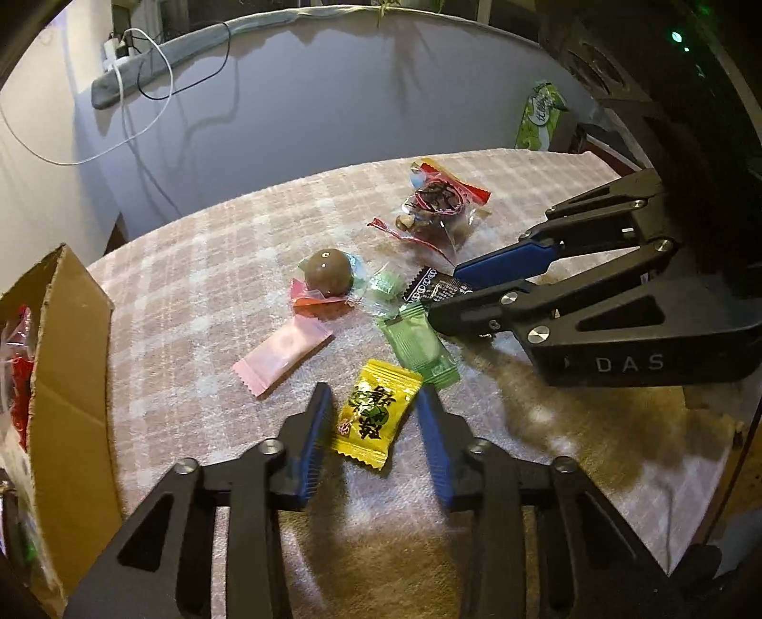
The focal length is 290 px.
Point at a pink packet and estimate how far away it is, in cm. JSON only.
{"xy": [284, 355], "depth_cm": 12.5}
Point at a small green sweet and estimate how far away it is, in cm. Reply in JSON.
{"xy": [384, 284], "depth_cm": 14.6}
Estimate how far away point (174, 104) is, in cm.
33.0
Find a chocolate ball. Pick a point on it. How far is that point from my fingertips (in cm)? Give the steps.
Where the fingertips would meet: pixel (375, 391), depth ≈ 13.1 cm
Chocolate ball: pixel (329, 272), depth ≈ 14.2 cm
Forward = object depth - fingertip depth = 14.2 - 13.1 = 1.1 cm
Right of the fingertips ≈ -2.2 cm
Down from the fingertips ≈ -5.6 cm
Straight-line distance = sqrt(forward^2 + right^2 + down^2) = sqrt(1.1^2 + (-2.2)^2 + (-5.6)^2) = 6.1 cm
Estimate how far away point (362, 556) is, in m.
0.082
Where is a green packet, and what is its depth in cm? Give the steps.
Location: (419, 345)
Edges: (398, 313), (441, 388)
Size in the image = sqrt((441 - 398)^2 + (388 - 313)^2) = 86 px
Actual size ≈ 4.0 cm
Distance from the camera = focal length * actual size / size in the image = 290 * 4.0 / 86 = 13.5 cm
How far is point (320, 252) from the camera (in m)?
0.146
